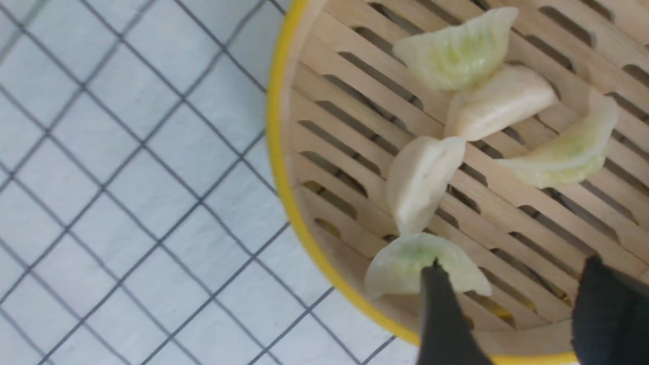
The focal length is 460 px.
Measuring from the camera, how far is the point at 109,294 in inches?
11.84

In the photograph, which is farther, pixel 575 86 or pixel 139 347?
pixel 139 347

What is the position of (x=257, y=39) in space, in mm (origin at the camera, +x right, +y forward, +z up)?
(-43, 259, 85)

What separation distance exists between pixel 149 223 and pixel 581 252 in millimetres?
253

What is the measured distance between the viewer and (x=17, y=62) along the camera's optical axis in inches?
10.93

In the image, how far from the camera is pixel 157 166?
283 mm

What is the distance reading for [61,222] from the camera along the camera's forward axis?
1.003ft

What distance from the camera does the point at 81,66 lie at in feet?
0.90

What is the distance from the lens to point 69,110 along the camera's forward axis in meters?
0.28

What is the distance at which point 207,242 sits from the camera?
11.27 inches

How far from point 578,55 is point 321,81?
0.13 metres

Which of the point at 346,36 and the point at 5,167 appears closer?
the point at 346,36

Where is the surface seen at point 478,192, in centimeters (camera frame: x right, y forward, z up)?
(7.9, 25.2, -0.1)

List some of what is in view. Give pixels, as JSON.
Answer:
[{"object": "steamer", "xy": [276, 127]}]

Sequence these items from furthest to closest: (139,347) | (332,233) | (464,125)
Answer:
1. (139,347)
2. (332,233)
3. (464,125)

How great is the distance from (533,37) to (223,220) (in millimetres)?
200

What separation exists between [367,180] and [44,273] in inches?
9.19

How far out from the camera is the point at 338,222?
25.2cm
